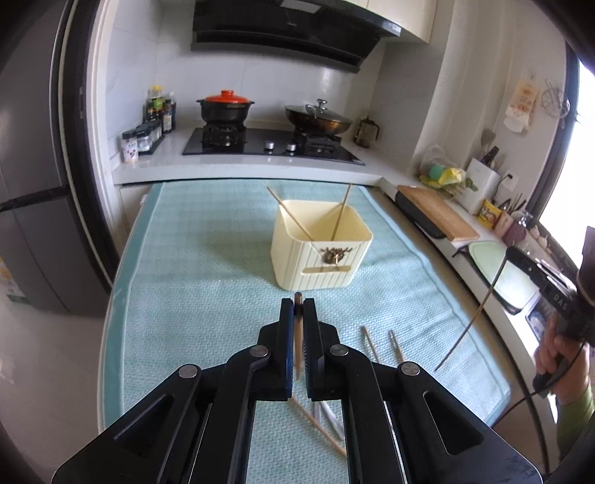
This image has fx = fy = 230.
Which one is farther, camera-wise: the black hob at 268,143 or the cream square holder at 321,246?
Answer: black hob
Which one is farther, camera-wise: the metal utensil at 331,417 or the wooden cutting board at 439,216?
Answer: wooden cutting board
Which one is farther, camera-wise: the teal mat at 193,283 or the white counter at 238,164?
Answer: white counter
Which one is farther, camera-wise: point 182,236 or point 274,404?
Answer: point 182,236
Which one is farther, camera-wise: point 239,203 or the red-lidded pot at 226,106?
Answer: red-lidded pot at 226,106
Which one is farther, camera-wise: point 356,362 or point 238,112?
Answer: point 238,112
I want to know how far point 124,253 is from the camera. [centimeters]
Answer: 41.0
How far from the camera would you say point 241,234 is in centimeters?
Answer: 53.3
